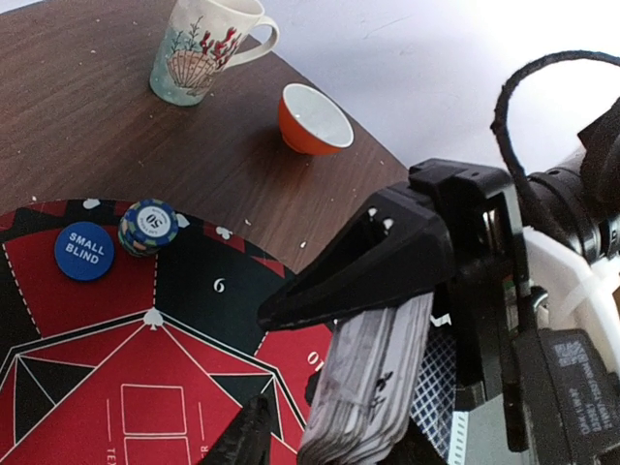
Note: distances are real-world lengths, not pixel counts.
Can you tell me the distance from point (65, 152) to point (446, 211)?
0.998 feet

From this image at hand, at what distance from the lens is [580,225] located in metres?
0.107

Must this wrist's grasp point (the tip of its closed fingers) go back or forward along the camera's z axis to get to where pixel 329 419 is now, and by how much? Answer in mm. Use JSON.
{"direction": "back", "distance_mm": 19}

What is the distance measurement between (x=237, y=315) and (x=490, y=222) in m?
0.221

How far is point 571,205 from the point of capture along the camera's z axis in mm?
110

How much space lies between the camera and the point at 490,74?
1.706 feet

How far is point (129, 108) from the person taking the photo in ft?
0.954

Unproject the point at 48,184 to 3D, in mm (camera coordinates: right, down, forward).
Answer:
(-225, -48, 204)

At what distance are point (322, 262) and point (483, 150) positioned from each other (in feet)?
2.081

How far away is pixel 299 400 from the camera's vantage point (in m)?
0.262

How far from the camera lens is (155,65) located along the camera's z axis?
0.304 m

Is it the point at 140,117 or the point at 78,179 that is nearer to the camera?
the point at 78,179

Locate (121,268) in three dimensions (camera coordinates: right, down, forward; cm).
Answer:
(-15.2, 2.0, 21.9)

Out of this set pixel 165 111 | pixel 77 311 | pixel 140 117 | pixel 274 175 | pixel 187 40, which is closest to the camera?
pixel 77 311

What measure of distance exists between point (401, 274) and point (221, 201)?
0.254 m

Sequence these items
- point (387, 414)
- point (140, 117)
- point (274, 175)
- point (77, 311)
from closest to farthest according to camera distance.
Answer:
point (387, 414), point (77, 311), point (140, 117), point (274, 175)

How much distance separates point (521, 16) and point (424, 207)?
2.017 feet

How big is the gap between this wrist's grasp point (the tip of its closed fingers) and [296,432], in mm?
186

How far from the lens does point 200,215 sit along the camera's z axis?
0.958 ft

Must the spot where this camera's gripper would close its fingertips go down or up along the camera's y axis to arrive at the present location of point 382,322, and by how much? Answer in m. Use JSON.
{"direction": "up", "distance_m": 0.027}

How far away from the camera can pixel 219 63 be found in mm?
307

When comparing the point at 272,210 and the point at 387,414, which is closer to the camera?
the point at 387,414

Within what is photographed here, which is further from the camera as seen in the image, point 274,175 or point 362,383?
point 274,175

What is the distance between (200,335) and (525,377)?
0.229m

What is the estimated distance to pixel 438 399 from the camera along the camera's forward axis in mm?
94

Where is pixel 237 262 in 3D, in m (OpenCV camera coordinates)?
(-0.075, 0.018, 0.292)

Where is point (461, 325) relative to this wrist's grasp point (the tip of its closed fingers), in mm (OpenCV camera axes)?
(53, -21, 20)
